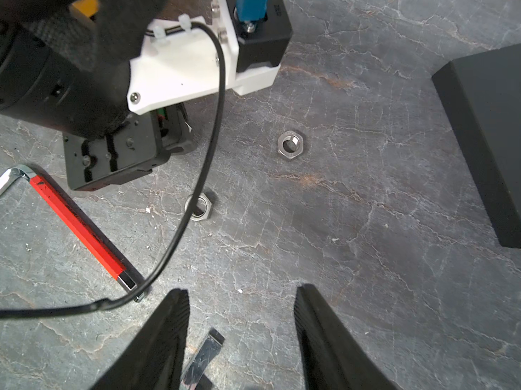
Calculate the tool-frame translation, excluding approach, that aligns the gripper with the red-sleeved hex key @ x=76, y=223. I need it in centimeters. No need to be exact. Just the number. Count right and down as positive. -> -16, 5
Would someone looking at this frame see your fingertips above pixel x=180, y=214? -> no
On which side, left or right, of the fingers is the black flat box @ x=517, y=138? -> right
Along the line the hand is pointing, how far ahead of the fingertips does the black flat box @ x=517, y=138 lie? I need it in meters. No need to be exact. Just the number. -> 0.13
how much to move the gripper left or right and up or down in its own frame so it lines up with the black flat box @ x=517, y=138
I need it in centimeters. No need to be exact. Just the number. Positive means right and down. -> 23, -2
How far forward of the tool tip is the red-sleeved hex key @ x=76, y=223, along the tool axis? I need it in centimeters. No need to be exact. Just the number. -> 11
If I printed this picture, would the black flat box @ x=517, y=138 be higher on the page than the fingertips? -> yes
